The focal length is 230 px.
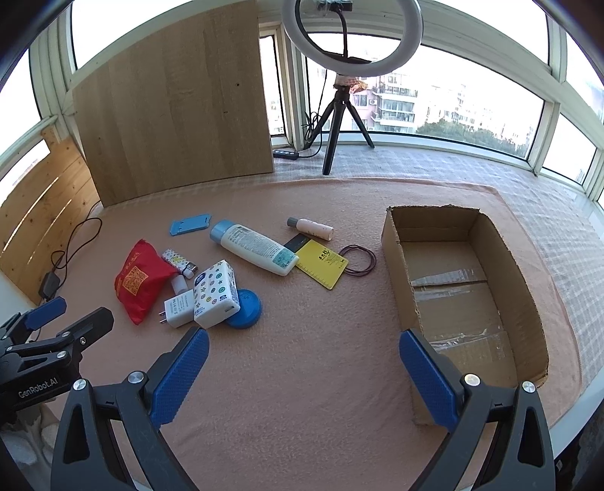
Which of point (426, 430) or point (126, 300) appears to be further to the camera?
point (126, 300)

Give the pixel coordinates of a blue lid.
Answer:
(245, 308)

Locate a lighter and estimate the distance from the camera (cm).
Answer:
(179, 261), 32.3 cm

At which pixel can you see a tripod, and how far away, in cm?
(338, 113), 40.4 cm

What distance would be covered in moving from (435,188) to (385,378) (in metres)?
0.388

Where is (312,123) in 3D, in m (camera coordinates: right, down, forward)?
(0.021, -0.317, 0.466)

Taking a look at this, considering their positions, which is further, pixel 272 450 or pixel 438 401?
pixel 272 450

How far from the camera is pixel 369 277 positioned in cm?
29.4

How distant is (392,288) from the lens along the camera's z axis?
281mm

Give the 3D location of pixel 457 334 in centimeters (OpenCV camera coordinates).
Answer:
(18.6, 8.7, 22.7)

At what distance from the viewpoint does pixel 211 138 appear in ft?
1.373

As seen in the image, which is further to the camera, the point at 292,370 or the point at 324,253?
the point at 324,253

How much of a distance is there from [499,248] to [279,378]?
13.06 inches

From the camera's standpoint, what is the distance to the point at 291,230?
1.176 feet

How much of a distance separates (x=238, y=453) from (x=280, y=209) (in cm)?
36.1

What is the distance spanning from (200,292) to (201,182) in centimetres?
33.9

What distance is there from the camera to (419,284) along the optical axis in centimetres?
27.4

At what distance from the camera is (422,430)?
17.0 centimetres

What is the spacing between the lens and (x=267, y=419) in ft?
0.643

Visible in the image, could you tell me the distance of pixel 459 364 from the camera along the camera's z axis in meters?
0.203

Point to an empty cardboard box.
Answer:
(525, 302)
